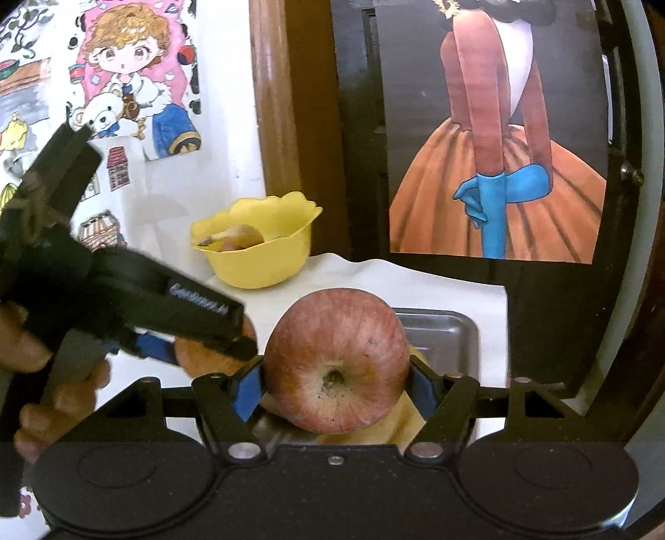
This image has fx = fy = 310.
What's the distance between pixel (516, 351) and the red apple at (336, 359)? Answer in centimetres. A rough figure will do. 96 cm
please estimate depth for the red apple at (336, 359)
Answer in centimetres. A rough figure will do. 11 cm
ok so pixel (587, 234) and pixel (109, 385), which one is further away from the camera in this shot pixel (587, 234)
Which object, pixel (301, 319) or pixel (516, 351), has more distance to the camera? pixel (516, 351)
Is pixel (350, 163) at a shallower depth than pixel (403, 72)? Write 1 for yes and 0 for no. 0
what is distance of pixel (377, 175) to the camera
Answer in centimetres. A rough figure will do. 72 cm
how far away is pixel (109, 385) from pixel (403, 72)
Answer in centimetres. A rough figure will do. 81 cm
